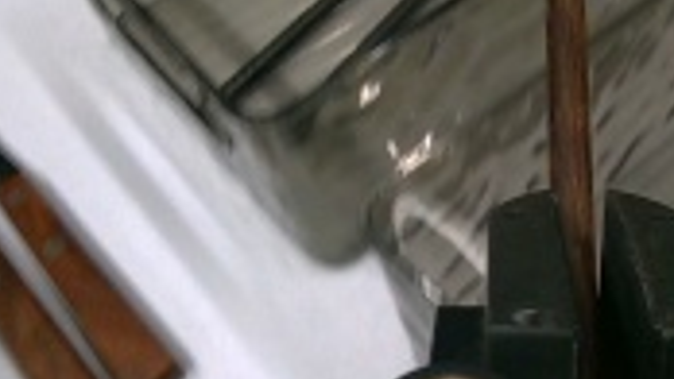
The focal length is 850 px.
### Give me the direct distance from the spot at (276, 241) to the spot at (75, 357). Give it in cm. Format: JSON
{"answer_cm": 6.6}

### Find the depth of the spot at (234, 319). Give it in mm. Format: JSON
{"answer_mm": 263}

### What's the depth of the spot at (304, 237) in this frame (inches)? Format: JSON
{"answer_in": 10.0}

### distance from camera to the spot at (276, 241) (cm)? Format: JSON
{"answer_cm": 27.5}

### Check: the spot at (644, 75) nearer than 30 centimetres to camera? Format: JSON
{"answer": true}

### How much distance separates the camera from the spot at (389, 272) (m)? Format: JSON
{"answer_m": 0.181}

